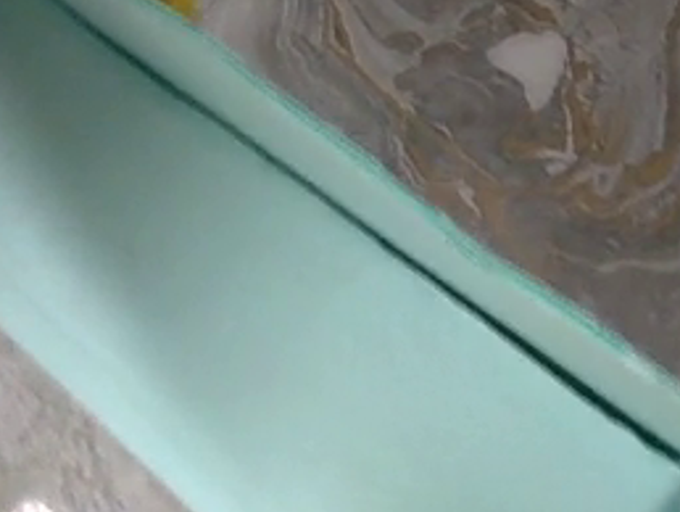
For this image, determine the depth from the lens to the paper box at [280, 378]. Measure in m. 0.127 m
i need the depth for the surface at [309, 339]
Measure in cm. 12.6 cm
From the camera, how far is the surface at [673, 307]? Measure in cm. 21.5 cm
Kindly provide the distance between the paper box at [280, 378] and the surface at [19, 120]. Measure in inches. 2.1 in
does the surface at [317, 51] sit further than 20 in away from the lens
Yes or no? No
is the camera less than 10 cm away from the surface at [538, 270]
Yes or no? No
